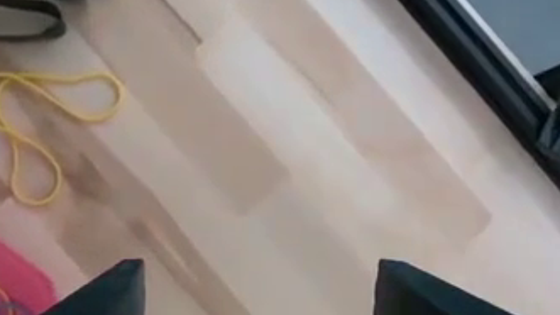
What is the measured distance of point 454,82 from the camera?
0.39 meters

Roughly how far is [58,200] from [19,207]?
0.02 metres

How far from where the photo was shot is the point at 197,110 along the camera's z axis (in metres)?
0.34

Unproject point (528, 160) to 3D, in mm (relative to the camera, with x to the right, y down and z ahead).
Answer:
(168, 3, 396)

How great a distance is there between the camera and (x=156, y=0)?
342mm

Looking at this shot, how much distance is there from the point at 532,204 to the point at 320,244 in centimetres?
15.4

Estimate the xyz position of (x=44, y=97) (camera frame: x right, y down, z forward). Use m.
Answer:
(-0.137, -0.035, 0.310)

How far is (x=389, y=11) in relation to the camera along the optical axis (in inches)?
15.31

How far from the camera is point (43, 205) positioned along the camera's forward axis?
11.66 inches

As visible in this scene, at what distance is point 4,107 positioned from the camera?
0.989 feet

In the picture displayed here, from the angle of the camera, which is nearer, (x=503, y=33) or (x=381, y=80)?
(x=381, y=80)

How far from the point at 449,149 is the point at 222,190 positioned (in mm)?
156

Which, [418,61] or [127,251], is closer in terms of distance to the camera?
[127,251]

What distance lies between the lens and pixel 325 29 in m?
0.37

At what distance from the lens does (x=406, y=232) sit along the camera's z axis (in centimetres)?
35.8

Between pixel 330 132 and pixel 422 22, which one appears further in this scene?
pixel 422 22

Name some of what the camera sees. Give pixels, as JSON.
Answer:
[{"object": "yellow rubber band", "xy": [24, 139]}]

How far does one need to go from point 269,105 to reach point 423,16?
0.13 metres
